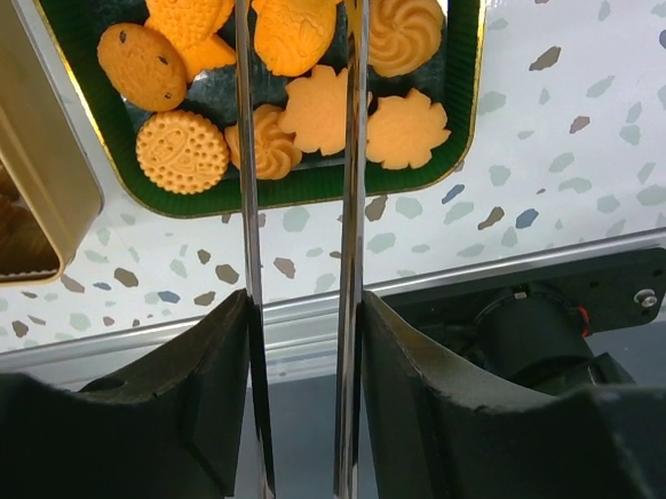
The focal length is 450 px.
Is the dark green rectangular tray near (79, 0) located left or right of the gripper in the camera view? left
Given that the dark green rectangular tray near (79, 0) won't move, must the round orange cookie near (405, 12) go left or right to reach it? left
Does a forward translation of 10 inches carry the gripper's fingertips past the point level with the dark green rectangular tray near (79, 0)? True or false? true
